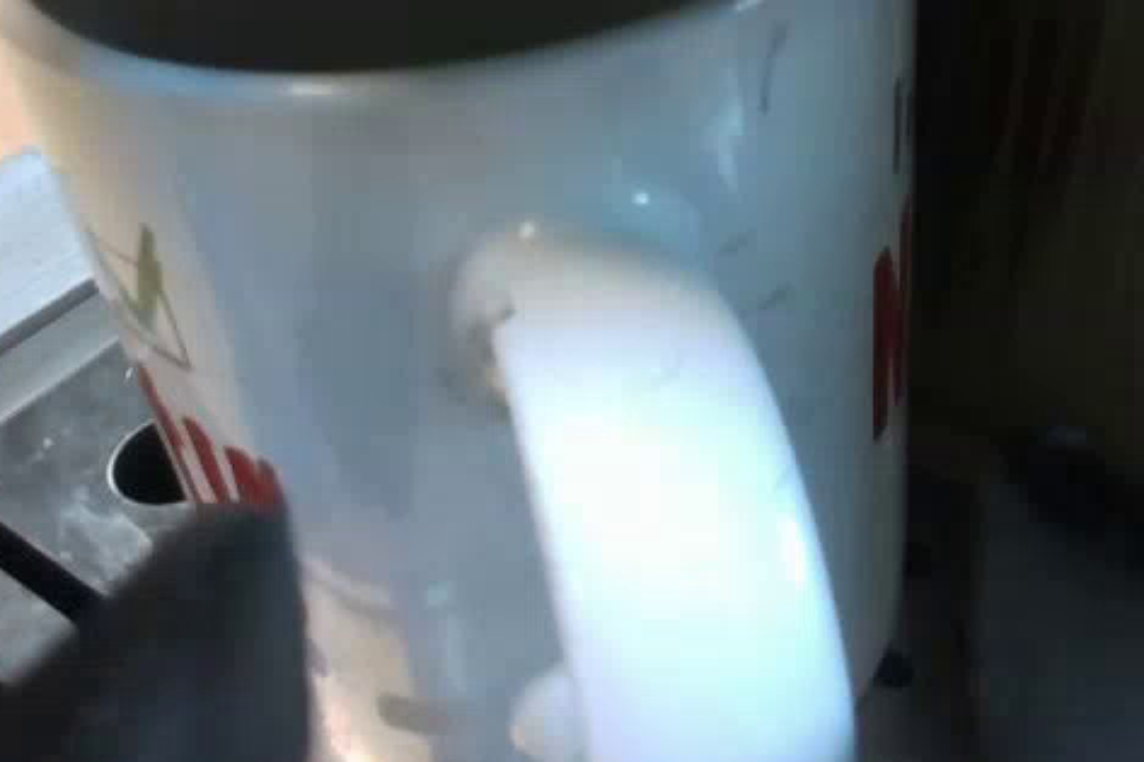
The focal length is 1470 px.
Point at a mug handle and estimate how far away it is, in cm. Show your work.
Pixel: (690, 593)
Edges: (542, 552), (799, 476)
Size in pixels = sqrt((799 - 542)^2 + (552 - 476)^2) = 268 px
Physical size: about 1.7 cm
Depth = focal length * physical size / size in pixels = 1470 * 1.7 / 268 = 9.3 cm
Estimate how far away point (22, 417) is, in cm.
22.0
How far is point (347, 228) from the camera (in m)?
0.106
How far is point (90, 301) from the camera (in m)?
0.249
